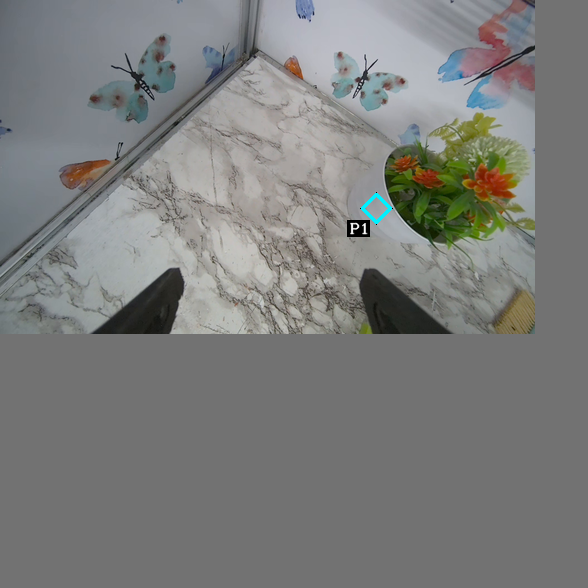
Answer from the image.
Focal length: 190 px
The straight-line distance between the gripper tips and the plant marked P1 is 21.3 centimetres.
